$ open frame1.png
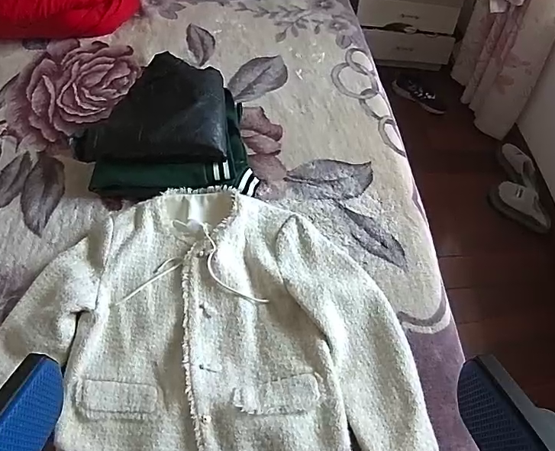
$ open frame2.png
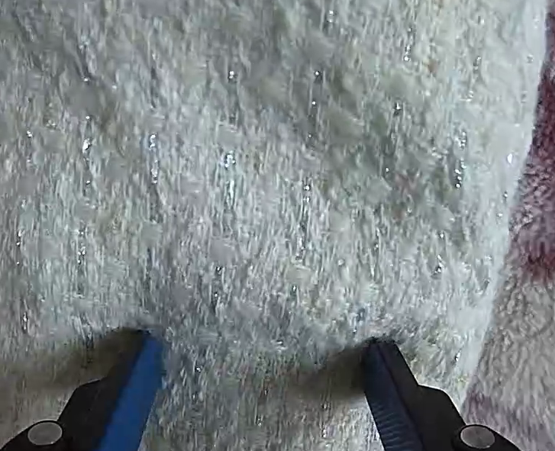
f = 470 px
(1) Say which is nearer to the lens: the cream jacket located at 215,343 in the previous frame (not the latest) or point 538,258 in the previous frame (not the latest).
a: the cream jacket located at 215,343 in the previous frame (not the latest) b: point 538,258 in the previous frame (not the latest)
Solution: a
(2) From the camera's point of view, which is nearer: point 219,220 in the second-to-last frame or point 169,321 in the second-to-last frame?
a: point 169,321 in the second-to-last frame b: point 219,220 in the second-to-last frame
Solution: a
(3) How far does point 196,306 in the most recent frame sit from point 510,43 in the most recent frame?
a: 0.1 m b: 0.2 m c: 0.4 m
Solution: a
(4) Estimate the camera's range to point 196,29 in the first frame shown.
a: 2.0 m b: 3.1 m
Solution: a
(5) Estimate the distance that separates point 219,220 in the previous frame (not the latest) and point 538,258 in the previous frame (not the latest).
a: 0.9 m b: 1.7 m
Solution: b
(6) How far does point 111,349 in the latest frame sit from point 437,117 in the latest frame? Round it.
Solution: 0.1 m
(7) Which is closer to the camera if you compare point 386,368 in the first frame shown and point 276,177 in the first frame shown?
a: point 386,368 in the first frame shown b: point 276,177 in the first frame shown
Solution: a
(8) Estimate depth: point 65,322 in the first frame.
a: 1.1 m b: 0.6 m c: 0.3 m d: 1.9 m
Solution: a
